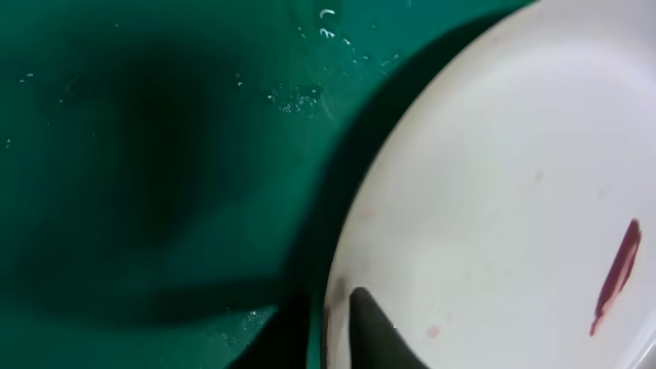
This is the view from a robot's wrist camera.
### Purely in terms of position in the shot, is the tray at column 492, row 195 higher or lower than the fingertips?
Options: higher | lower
higher

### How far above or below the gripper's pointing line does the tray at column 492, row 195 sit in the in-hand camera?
0.8 inches up

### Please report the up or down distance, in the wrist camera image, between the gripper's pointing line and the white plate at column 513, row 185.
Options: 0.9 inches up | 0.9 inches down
0.9 inches up

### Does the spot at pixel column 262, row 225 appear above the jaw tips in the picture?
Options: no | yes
yes

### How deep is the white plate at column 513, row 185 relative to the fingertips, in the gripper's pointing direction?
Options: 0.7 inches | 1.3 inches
1.3 inches

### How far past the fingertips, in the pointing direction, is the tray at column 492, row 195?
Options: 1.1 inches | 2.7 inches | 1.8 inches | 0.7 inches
1.1 inches

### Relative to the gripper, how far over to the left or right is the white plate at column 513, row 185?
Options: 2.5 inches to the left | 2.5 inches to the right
2.5 inches to the right

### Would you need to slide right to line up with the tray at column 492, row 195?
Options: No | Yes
Yes

